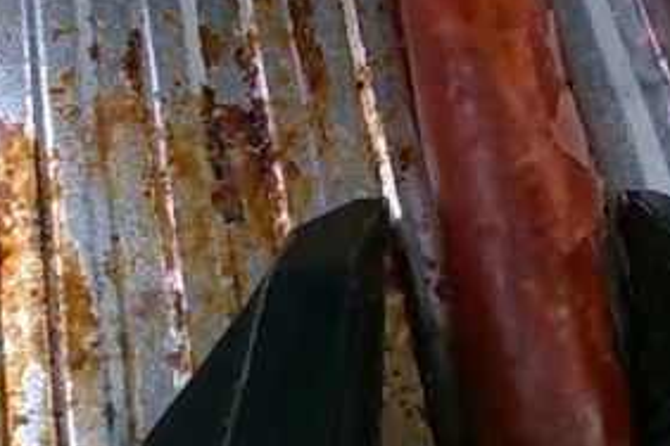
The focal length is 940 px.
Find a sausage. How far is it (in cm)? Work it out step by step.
Pixel: (502, 302)
Endpoints: (436, 203), (597, 175)
Apparent size = √((597 − 436)² + (203 − 175)²) = 163 px
Physical size ≈ 1.6 cm
Depth = focal length × physical size / apparent size = 940 × 1.6 / 163 = 9.2 cm
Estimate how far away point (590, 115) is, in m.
0.118
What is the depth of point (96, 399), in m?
0.098
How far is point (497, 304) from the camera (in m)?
0.086
